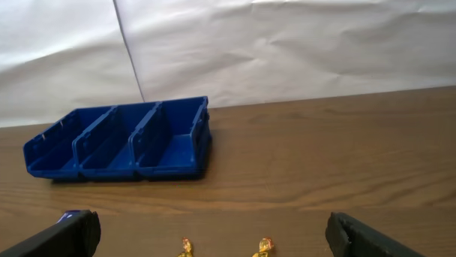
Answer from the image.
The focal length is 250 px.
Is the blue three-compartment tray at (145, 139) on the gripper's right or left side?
Should be left.
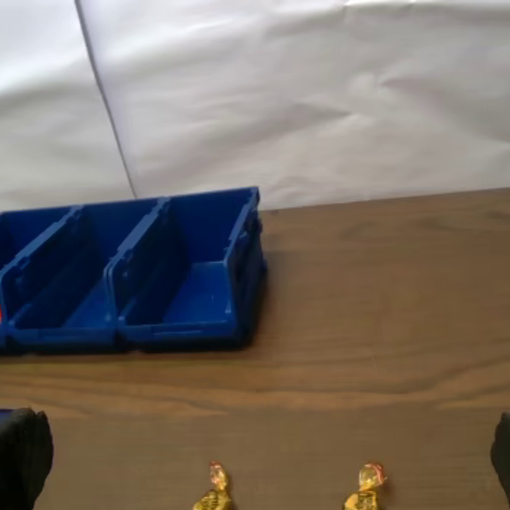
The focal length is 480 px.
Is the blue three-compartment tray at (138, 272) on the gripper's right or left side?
Should be left.
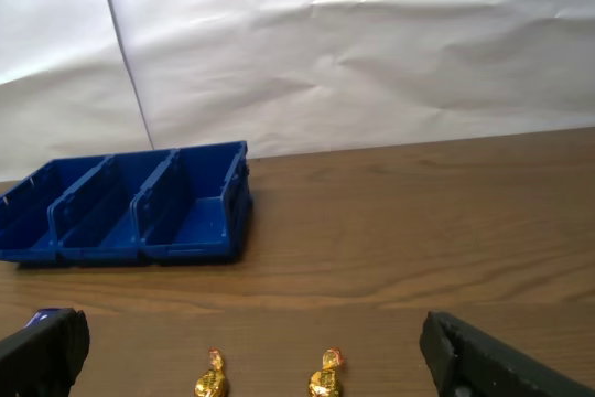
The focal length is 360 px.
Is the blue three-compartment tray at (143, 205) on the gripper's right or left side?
Should be left.
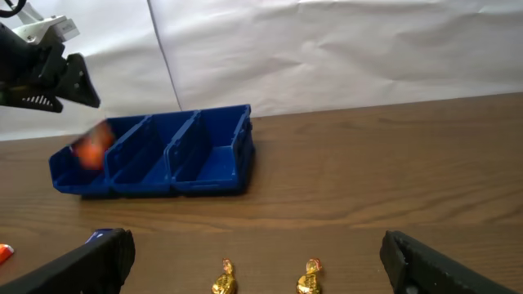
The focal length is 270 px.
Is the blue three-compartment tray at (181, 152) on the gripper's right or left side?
Should be left.
